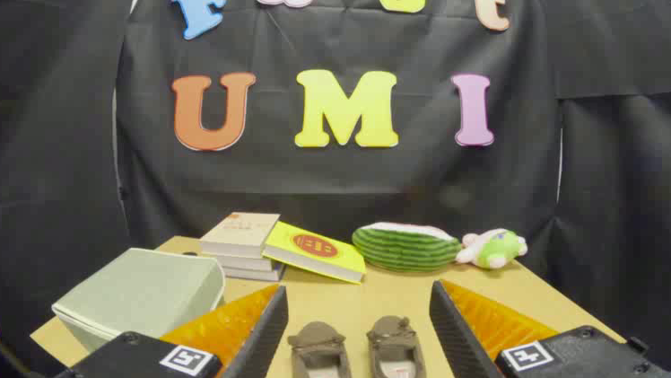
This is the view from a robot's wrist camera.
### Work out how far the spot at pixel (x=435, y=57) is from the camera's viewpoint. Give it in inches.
38.9 in

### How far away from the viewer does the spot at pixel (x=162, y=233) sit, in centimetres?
108.7 cm

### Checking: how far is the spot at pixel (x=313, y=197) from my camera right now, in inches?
42.2 in

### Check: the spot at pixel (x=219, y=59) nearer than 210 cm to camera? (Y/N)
Y

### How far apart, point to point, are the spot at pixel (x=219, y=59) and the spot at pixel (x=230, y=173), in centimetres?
52.0 cm

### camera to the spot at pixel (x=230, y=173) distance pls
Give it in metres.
1.056 m

